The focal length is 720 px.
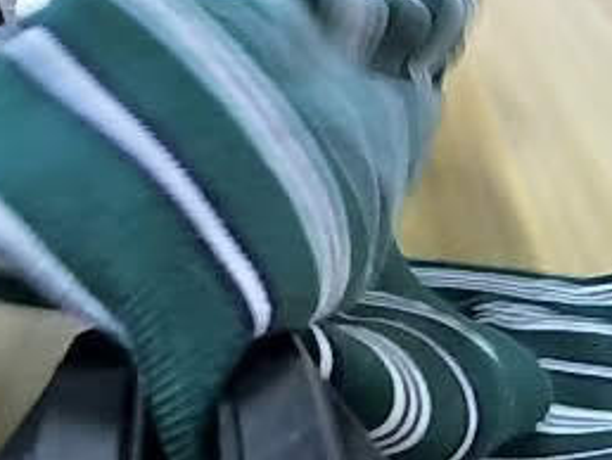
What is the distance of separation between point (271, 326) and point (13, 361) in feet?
0.60

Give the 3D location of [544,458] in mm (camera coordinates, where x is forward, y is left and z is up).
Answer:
(186, -58, -57)

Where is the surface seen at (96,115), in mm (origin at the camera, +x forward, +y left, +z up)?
(75, 22, 12)

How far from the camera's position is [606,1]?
19.02 inches

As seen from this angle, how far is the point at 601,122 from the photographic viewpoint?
358 mm

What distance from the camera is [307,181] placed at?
0.09m

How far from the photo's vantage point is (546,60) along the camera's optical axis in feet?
1.37

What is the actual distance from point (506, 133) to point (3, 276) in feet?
1.01

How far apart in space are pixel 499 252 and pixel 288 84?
0.20 metres

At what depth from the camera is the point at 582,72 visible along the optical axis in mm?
405

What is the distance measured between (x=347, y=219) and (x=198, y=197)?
0.03m

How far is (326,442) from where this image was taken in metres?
0.07

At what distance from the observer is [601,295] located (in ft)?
0.81

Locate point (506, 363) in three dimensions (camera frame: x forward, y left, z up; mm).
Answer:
(167, -44, -30)

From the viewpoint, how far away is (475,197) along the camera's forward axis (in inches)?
12.22

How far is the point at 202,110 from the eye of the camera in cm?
8.0
